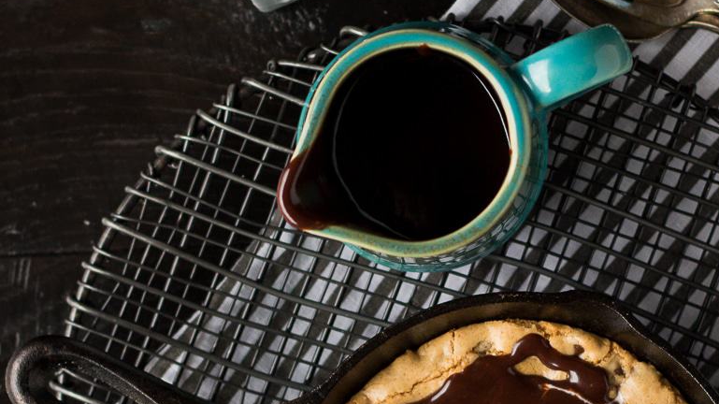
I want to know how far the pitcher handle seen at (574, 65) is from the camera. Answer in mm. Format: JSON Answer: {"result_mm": 487}
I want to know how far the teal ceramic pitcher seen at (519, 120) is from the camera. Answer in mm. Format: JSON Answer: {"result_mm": 492}
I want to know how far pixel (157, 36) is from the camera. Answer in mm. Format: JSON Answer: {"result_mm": 601}
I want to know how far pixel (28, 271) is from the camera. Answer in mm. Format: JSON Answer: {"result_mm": 612}
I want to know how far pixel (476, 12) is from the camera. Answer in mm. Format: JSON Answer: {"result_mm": 570}
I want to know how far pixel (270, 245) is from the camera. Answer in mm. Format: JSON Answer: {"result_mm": 564}
